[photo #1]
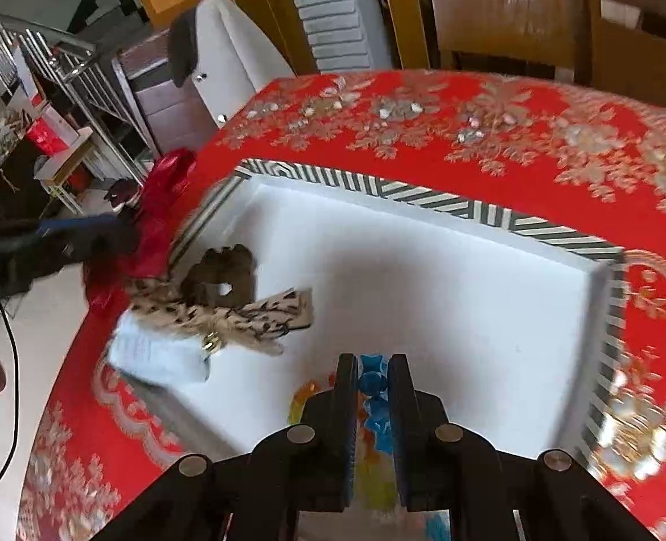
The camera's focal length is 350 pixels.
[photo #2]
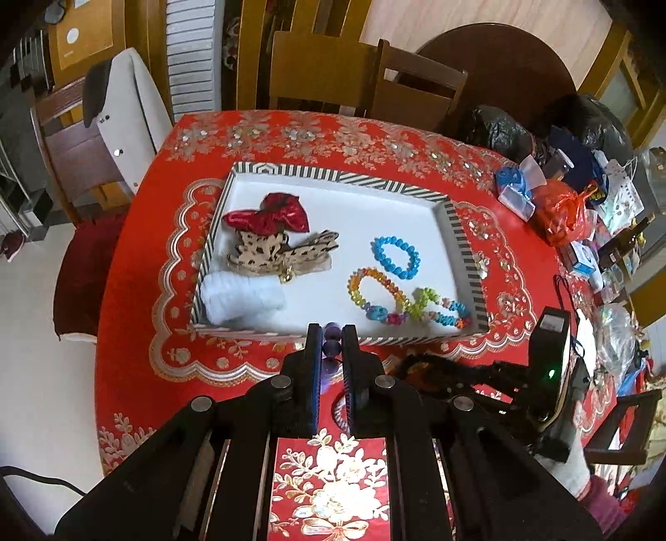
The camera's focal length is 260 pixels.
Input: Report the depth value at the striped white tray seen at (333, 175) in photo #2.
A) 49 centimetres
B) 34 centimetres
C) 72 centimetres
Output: B) 34 centimetres
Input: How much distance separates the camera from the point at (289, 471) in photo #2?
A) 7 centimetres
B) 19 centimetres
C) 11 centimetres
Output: B) 19 centimetres
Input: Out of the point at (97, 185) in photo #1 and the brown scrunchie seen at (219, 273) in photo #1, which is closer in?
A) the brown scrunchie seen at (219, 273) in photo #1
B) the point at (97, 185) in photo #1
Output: A) the brown scrunchie seen at (219, 273) in photo #1
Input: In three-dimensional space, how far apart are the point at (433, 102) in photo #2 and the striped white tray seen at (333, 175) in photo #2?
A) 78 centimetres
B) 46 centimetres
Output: A) 78 centimetres
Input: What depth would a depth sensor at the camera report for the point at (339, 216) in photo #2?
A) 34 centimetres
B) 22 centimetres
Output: A) 34 centimetres
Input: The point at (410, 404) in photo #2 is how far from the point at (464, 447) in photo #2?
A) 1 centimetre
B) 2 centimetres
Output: B) 2 centimetres
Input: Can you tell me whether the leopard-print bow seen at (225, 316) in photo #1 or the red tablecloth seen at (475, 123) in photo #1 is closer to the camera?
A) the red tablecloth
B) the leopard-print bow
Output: B) the leopard-print bow
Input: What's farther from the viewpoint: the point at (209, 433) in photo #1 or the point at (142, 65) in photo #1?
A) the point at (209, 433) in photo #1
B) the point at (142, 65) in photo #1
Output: B) the point at (142, 65) in photo #1
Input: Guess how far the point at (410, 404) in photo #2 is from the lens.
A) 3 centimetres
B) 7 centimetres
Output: B) 7 centimetres
